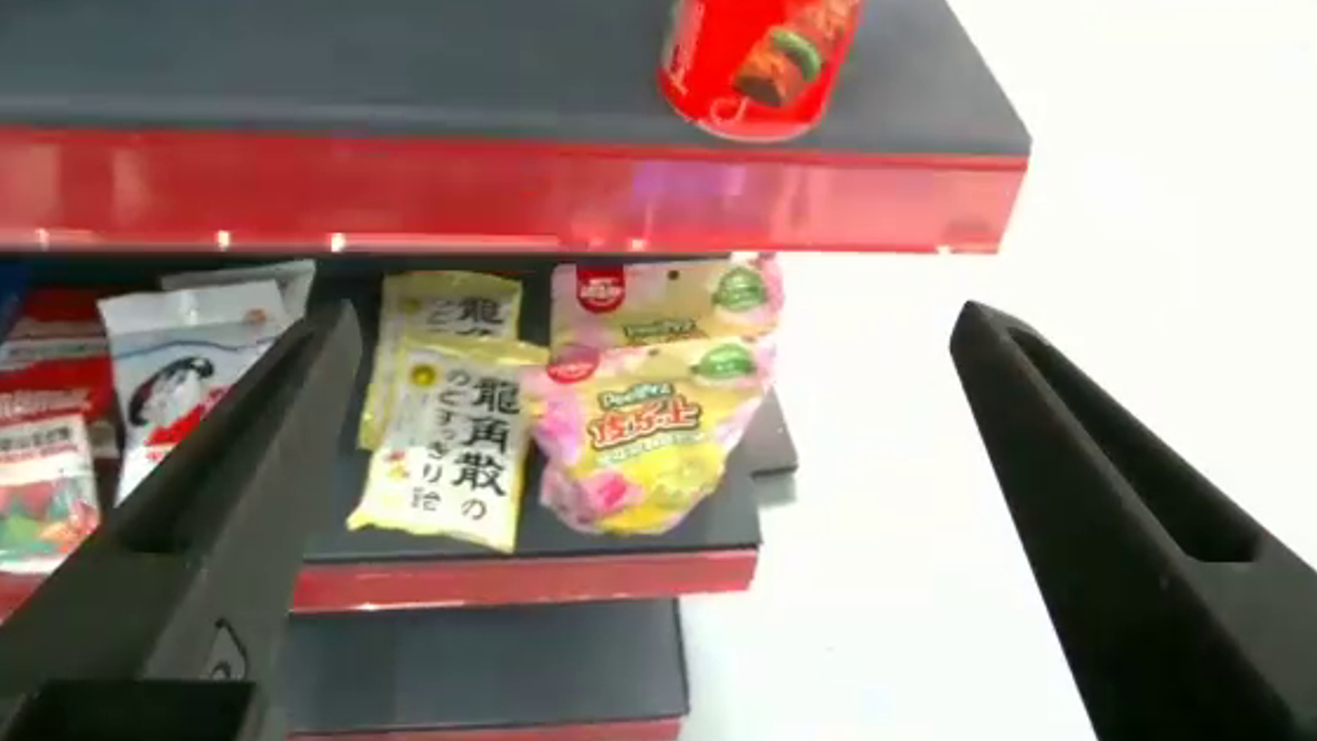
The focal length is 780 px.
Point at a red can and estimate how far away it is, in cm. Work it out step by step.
Pixel: (770, 27)
Edges: (673, 14), (849, 42)
Apparent span = sqrt((849 - 673)^2 + (42 - 14)^2) = 178 px
Actual span ≈ 6.0 cm
Depth = focal length * actual span / apparent span = 780 * 6.0 / 178 = 26.3 cm
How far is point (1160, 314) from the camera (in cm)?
164.7
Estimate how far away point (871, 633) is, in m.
1.201
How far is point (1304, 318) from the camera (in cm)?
169.1
